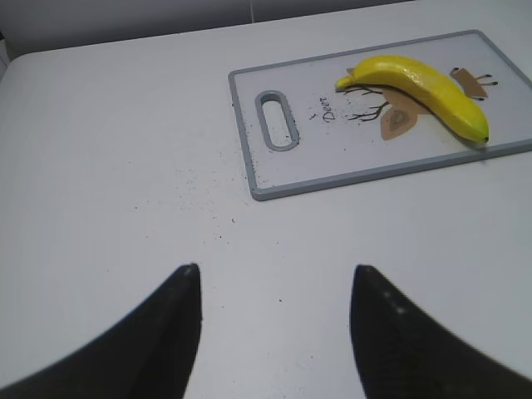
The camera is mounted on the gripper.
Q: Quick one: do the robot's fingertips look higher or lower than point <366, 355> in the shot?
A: Higher.
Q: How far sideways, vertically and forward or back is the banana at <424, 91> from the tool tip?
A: 7.0 in to the right / 0.4 in up / 15.2 in forward.
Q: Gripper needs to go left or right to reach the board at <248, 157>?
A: Left.
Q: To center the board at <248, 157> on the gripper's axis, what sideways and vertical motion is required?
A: 1.0 in to the left / 2.3 in down.
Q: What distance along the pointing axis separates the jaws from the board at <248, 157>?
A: 13.6 in.
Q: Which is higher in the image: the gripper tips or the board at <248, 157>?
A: The board at <248, 157>.
